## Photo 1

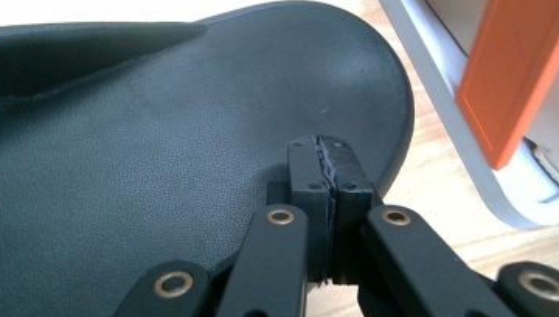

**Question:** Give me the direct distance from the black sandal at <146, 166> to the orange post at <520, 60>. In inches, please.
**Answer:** 5.4 in

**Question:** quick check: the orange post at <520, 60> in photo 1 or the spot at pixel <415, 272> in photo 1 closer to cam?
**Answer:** The spot at pixel <415, 272> in photo 1

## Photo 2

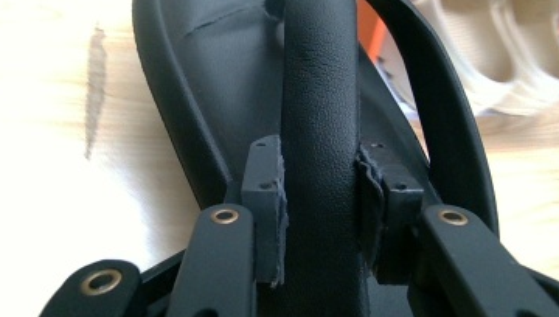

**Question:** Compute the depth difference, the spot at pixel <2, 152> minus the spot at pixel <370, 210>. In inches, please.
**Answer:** 3.0 in

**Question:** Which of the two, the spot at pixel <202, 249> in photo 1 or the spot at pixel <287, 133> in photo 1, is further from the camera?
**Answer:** The spot at pixel <287, 133> in photo 1

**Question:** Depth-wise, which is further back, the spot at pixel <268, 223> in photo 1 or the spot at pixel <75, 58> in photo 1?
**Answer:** The spot at pixel <75, 58> in photo 1

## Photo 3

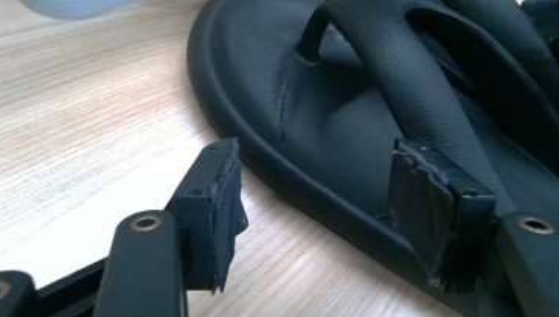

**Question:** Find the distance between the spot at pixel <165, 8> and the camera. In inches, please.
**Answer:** 7.2 in

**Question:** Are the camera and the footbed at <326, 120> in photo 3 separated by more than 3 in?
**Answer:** Yes

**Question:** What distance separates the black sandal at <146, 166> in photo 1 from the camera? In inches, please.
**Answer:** 4.2 in

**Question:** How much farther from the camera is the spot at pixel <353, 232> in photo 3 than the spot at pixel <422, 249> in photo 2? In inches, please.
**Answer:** 3.0 in

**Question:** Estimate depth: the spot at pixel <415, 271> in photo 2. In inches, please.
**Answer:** 3.0 in

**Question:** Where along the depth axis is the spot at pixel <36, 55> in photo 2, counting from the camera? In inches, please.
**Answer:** 7.3 in

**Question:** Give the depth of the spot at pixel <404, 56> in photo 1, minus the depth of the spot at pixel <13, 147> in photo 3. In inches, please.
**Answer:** 1.4 in

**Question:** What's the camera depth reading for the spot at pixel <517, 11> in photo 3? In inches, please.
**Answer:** 6.7 in

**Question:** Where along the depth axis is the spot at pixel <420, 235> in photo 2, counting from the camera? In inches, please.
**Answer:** 2.8 in

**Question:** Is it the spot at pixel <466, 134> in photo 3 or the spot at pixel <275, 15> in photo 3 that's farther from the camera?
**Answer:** The spot at pixel <275, 15> in photo 3

